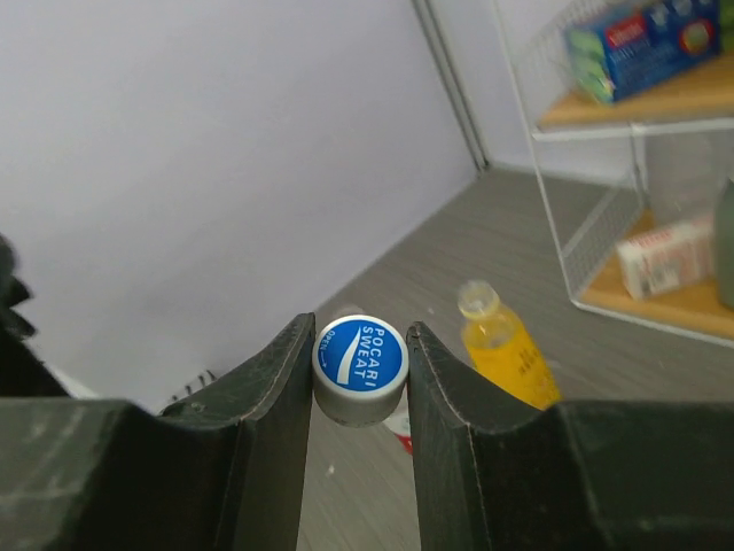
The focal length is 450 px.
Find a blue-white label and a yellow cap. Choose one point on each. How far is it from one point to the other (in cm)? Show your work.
Blue-white label: pixel (360, 352), depth: about 13.0 cm
Yellow cap: pixel (477, 297), depth: about 34.8 cm
Gap in the image plane: about 8.7 cm
Depth gap = 34.8 - 13.0 = 21.8 cm
Straight-line distance = sqrt(gap in the image plane^2 + depth gap^2) = sqrt(8.7^2 + 21.8^2) = 23.5 cm
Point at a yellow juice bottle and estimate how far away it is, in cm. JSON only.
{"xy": [502, 350], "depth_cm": 35.2}
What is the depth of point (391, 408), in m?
0.13
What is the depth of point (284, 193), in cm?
81.8
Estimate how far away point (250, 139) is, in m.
0.76
